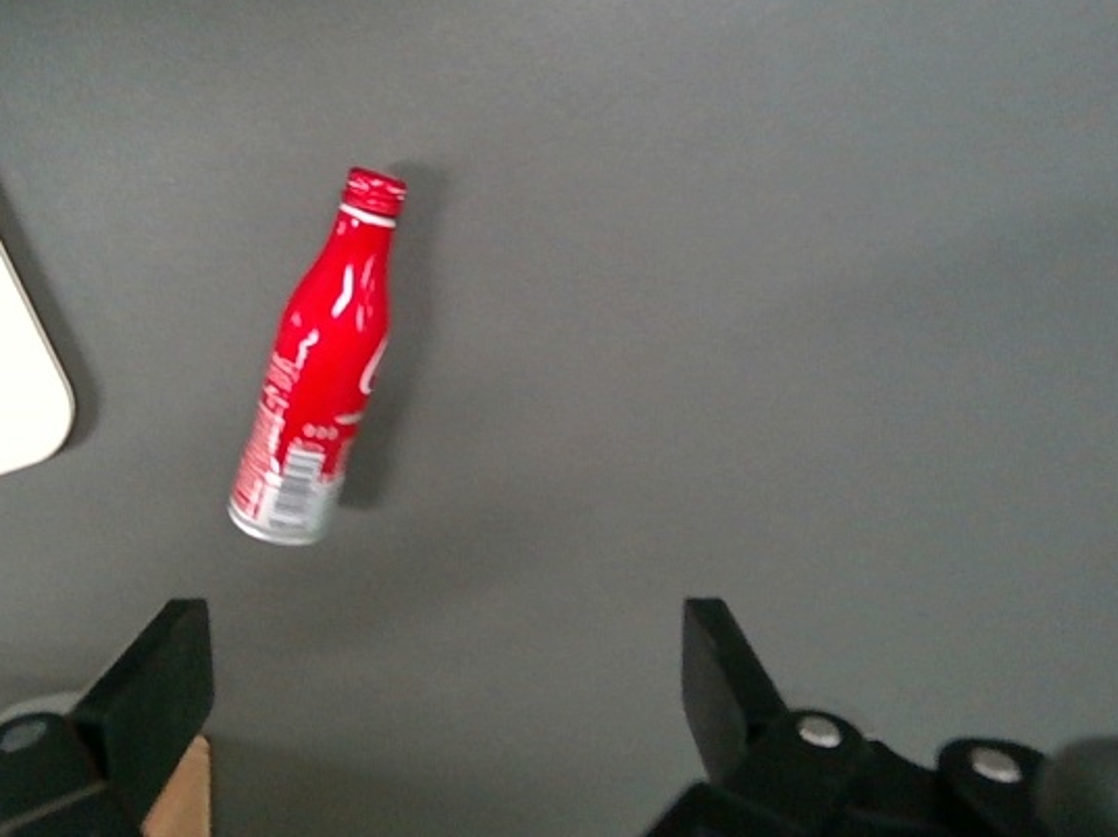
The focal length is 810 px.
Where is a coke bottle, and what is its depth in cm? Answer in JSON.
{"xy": [334, 325], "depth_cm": 36.7}
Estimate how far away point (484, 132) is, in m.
0.395
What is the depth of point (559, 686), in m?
0.466
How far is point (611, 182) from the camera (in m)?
0.400
